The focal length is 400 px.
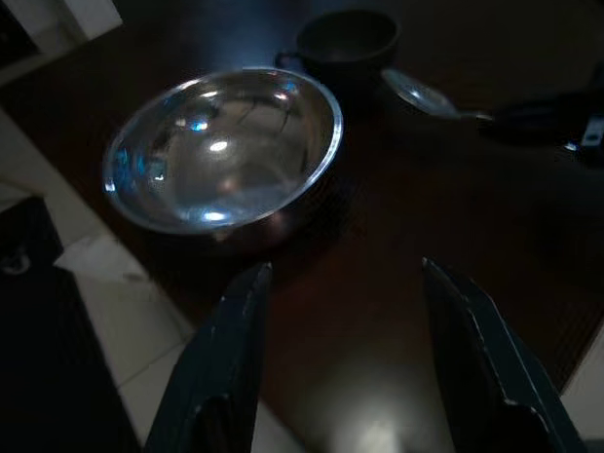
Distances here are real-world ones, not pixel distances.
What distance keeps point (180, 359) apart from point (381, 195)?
291mm

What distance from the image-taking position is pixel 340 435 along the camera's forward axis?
243 mm

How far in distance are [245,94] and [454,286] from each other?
1.016 feet

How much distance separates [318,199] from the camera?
290mm

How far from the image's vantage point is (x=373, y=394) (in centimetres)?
25.4

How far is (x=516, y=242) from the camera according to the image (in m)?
0.305

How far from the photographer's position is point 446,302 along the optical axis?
87 millimetres

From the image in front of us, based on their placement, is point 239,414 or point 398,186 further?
point 398,186

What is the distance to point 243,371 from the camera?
2.83 inches

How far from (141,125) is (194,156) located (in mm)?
49

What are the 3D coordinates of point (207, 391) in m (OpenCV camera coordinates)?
(-0.015, 0.027, 0.066)

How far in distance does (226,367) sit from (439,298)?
5.1 cm

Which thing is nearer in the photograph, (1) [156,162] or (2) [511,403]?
(2) [511,403]

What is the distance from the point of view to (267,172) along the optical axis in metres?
0.338

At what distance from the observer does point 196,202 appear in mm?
327

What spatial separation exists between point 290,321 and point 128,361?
0.753 meters

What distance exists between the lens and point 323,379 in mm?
263

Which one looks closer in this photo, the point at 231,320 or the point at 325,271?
the point at 231,320

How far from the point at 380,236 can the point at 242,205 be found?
11.5cm

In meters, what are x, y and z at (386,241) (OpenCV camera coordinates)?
(0.067, 0.012, 0.317)

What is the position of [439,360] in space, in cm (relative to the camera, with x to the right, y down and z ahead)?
(3.2, 3.1, 9.1)
